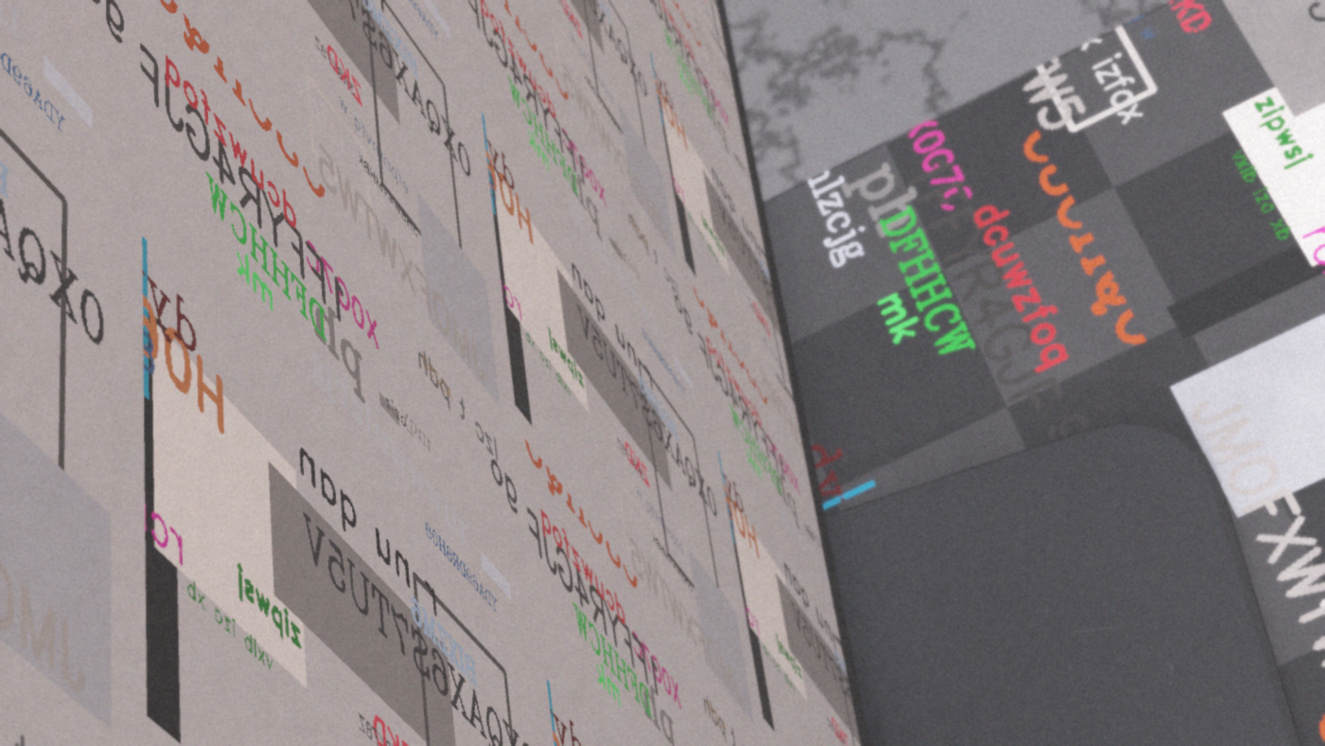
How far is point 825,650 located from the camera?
55.1cm

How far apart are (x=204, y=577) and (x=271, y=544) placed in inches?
0.78

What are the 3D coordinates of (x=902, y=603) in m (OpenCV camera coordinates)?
(0.058, 0.056, 0.657)

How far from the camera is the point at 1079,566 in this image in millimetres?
644

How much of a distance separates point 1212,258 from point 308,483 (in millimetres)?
422

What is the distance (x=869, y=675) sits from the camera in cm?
65.0

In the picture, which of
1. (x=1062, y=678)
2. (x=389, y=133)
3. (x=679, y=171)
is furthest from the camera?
(x=1062, y=678)

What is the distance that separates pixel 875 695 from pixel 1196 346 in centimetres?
12.2

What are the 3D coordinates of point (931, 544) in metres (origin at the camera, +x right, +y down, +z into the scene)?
(0.066, 0.042, 0.663)

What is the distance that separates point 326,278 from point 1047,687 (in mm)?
330

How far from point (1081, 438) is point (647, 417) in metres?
0.22

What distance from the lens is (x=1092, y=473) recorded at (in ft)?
2.15

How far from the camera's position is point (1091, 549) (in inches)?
25.40

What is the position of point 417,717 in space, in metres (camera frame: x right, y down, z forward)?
(-0.029, 0.041, 0.320)

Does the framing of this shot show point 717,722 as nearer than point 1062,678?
Yes

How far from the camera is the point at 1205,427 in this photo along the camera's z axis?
0.66 metres

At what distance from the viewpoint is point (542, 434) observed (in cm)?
40.9

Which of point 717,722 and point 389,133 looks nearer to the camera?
point 389,133

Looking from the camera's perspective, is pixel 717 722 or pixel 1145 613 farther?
pixel 1145 613

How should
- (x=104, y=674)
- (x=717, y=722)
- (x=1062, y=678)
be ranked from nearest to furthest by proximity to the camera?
(x=104, y=674)
(x=717, y=722)
(x=1062, y=678)

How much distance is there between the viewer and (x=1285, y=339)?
66.8cm

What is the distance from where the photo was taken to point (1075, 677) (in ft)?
2.06

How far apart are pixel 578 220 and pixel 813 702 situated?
113 millimetres
